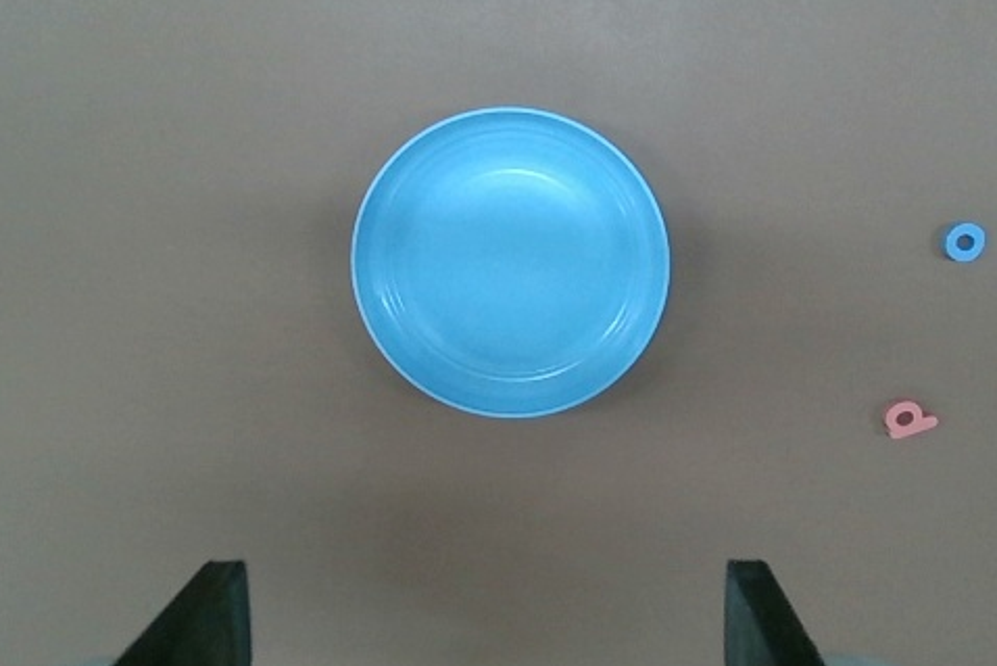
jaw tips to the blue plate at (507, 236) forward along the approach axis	36.0 cm
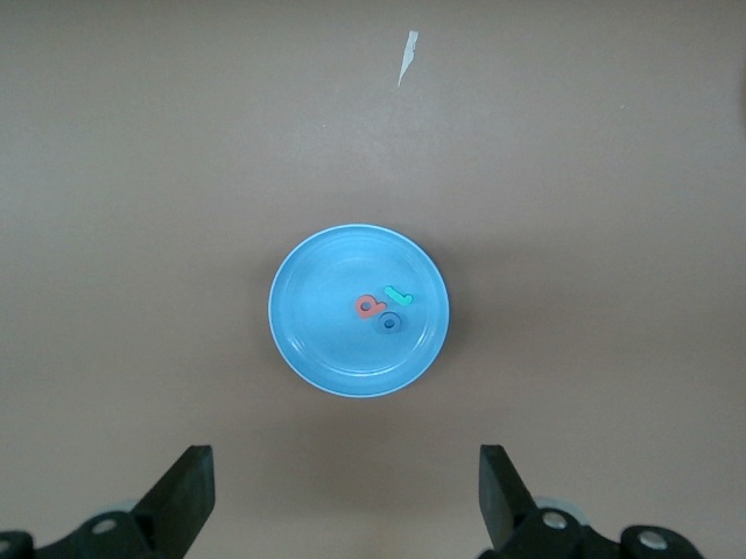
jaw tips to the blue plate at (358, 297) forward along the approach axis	34.9 cm
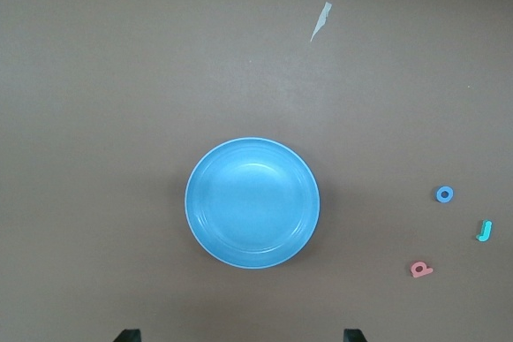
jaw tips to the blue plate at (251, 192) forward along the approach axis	35.9 cm
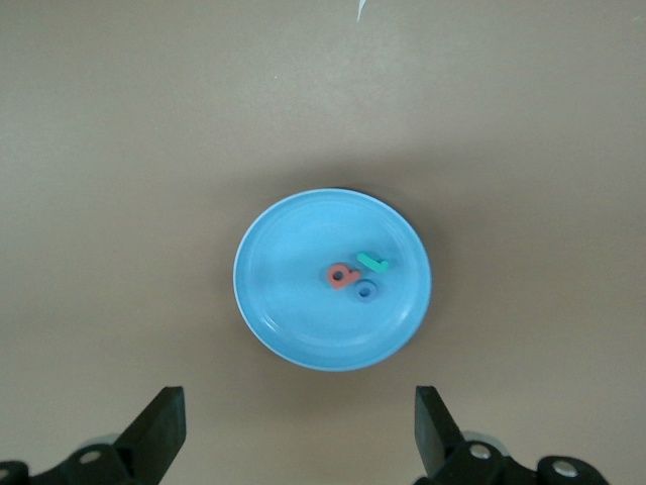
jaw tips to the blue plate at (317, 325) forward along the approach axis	25.7 cm
